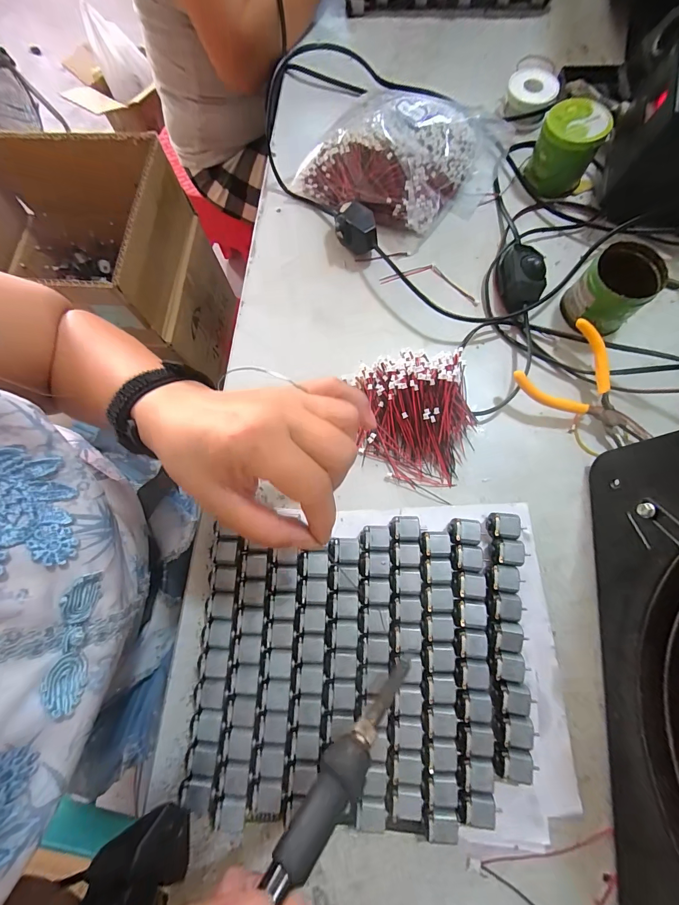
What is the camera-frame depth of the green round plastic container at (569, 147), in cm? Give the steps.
Opposite edges: (596, 101), (536, 194)
Real size across the view ≈ 10.9 cm
Size in the image = √((596 − 536)² + (194 − 101)²) = 111 px
Focal length ≈ 350 px
Distance from the camera = focal length × real size ÷ size in the image = 350 × 10.9 ÷ 111 = 34.4 cm
